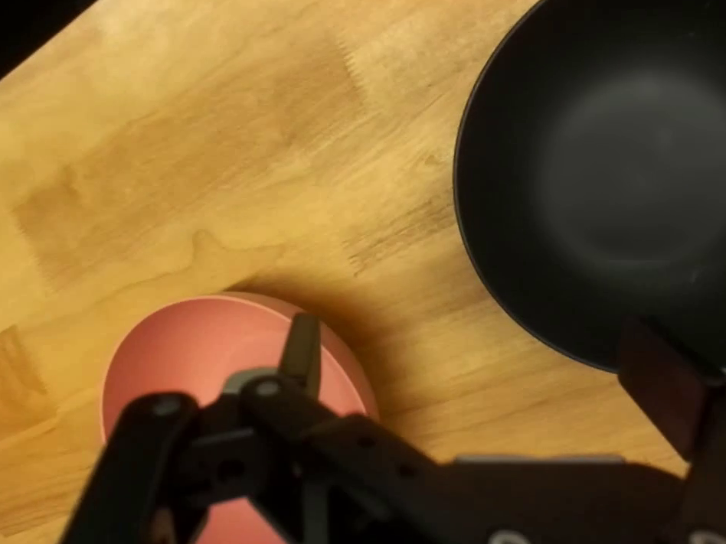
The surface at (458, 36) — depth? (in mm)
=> It's roughly 299 millimetres from the lens.
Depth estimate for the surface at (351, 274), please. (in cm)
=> That's 34.3 centimetres.
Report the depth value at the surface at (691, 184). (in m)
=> 0.278 metres, roughly.
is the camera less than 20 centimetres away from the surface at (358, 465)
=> Yes
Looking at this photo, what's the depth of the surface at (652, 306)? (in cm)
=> That's 28.2 centimetres.
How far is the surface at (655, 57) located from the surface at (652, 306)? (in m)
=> It's about 0.121 metres.
